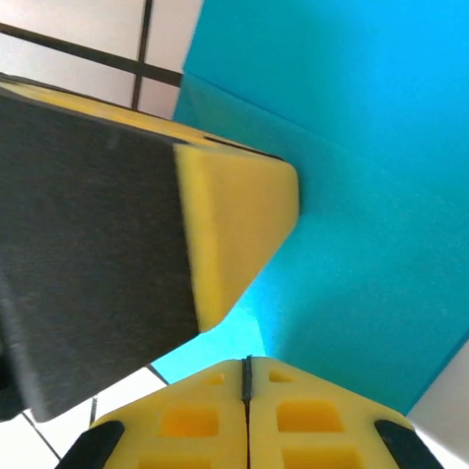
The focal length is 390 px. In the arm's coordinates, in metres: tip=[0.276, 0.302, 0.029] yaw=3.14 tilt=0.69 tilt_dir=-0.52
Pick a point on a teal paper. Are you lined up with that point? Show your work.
Teal paper: pixel (409, 106)
Where the gripper would land if lowered straight down: (285, 352)
Error right in the picture ~ 0.031 m
Error up in the picture ~ 0.062 m
Picture right, in the arm's axes = (cos(yaw), sin(yaw)) = (cos(3.14), sin(3.14)) = (-1.000, 0.002)
Picture up, in the arm's axes = (-sin(yaw), cos(yaw)) = (-0.002, -1.000)
Move = error right * picture right + error up * picture up = 0.031 * (-1.000, 0.002) + 0.062 * (-0.002, -1.000) = (-0.031, -0.062) m
New position = tip + move = (0.276, 0.302) + (-0.031, -0.062) = (0.245, 0.240) m
Distance to move = sqrt((-0.031)**2 + (-0.062)**2) = 0.069 m
Lined up (within 0.02 m)? 0.069 >= 0.02, so no
